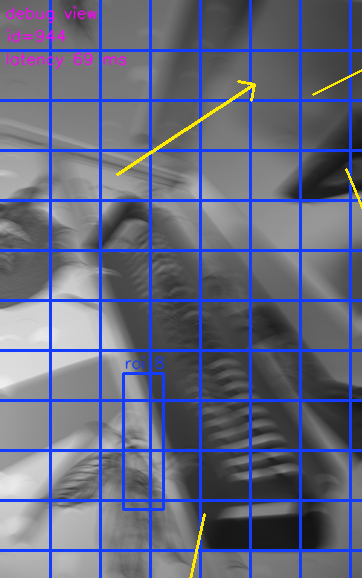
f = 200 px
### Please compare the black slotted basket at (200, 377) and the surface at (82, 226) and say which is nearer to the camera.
The black slotted basket at (200, 377).

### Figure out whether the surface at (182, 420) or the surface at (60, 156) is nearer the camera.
The surface at (182, 420).

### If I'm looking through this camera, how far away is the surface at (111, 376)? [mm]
307 mm.

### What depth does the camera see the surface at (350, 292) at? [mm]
203 mm.

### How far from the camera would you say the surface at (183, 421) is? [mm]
260 mm.

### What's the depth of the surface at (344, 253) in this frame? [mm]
204 mm.

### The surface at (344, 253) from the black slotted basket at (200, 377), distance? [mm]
211 mm.

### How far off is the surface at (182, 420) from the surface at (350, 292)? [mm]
232 mm.

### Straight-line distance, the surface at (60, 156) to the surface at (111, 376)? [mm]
538 mm.

